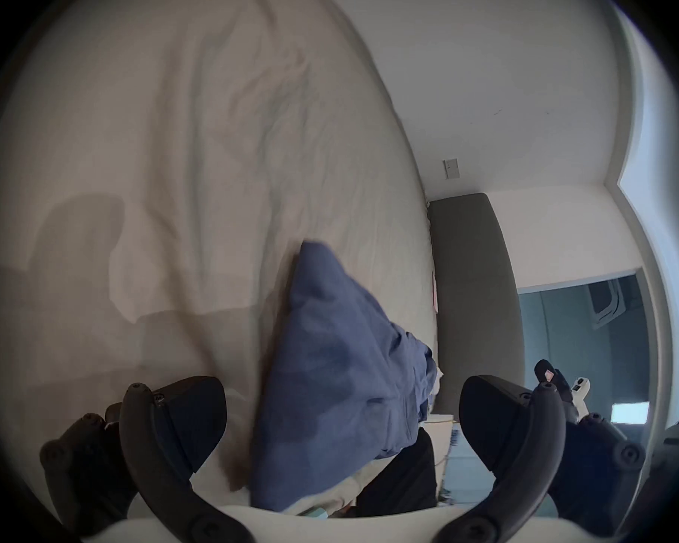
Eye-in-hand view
[request] is pixel column 492, row 247 further away than 700 mm from cam
Answer yes or no.
[reply] yes
[request] Compute the depth of pixel column 204, row 155 in camera coordinates. In mm, please.
[reply] 87 mm, roughly.
[request] Between pixel column 255, row 213 and pixel column 454, row 254, which is at greater depth?
[reply] My answer is pixel column 454, row 254.
[request] distance from pixel column 204, row 155 to pixel column 525, row 248? In mm, please.
[reply] It's about 1615 mm.
[request] Does pixel column 525, row 248 appear deeper in the image than pixel column 367, row 244? Answer yes or no.
[reply] yes
